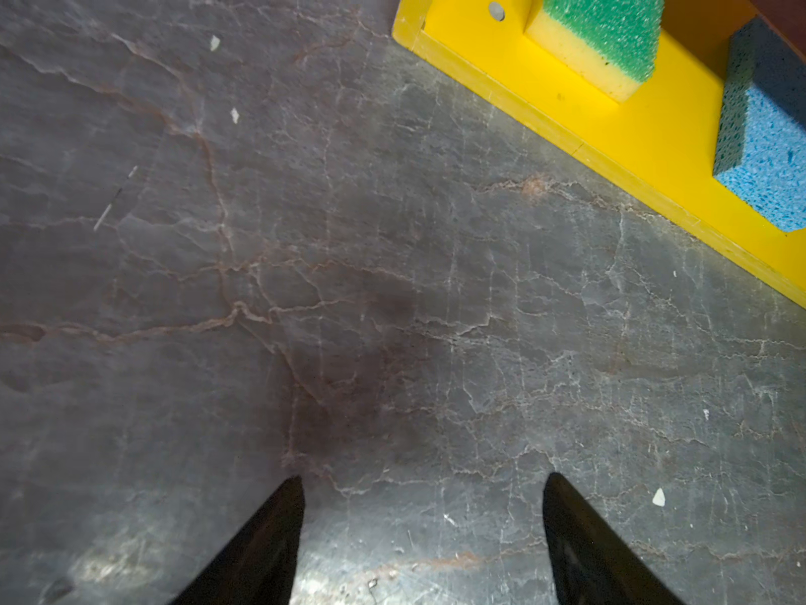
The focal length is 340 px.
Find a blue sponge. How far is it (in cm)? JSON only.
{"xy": [767, 145], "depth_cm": 21.6}
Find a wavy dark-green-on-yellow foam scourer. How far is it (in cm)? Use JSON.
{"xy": [616, 26], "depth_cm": 17.4}
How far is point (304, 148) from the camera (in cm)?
14.3
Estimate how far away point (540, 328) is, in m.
0.17
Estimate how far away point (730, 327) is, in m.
0.22
